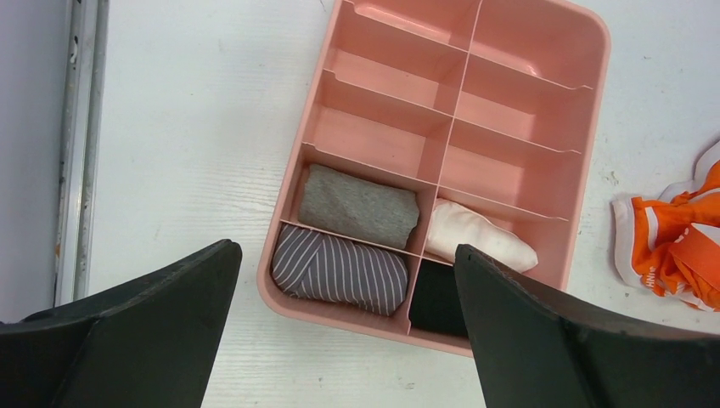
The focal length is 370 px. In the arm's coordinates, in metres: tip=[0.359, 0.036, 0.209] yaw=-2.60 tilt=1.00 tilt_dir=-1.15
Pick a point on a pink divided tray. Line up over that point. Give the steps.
Pink divided tray: pixel (453, 106)
Going straight down, the gripper lands at: (322, 248)
Offset right in the image ≈ 0.110 m
Offset up in the image ≈ 0.121 m
Image right, in the arm's axes = (cos(yaw), sin(yaw)) = (cos(-2.60), sin(-2.60)) = (-0.857, -0.516)
Image up, in the arm's axes = (-sin(yaw), cos(yaw)) = (0.516, -0.857)
Move = offset right × image right + offset up × image up = 0.110 × (-0.857, -0.516) + 0.121 × (0.516, -0.857) = (-0.032, -0.160) m
New position = tip + move = (0.359, 0.036) + (-0.032, -0.160) = (0.327, -0.124) m
Distance to move = √((-0.032)² + (-0.160)²) = 0.163 m
Lined up before the move (within 0.02 m)? 0.163 ≥ 0.02, so no
